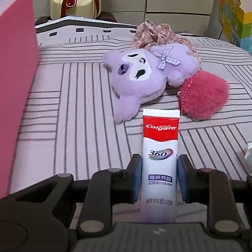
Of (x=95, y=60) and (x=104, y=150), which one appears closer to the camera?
(x=104, y=150)

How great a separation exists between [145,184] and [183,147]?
0.093 meters

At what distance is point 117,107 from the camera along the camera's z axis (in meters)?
0.242

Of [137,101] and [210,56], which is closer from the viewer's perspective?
[137,101]

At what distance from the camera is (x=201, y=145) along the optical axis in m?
0.221

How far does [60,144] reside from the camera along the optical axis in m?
0.215

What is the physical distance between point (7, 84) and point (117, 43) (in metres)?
0.227

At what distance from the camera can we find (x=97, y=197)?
0.269 ft

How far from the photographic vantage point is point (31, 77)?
268 millimetres

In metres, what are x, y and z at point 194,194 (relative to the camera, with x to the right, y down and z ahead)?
(0.030, 0.032, 0.097)

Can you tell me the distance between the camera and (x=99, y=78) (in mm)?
288

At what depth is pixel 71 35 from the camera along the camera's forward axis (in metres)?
0.391

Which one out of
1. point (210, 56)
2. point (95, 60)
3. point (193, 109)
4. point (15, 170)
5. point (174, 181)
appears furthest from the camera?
point (210, 56)

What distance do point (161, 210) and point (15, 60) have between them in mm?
190

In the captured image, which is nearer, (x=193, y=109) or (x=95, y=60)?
(x=193, y=109)

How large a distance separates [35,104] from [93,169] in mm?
112

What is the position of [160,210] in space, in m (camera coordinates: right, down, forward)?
(0.019, 0.050, 0.128)

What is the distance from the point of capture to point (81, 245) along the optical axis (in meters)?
0.056

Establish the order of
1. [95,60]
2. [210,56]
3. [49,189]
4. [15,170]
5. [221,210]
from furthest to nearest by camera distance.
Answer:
[210,56] > [95,60] > [15,170] > [49,189] > [221,210]

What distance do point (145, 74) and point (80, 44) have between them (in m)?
0.167

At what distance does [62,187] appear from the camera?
90mm

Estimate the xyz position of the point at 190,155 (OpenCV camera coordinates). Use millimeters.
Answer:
(61, 29, 211)

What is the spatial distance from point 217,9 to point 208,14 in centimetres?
6.9
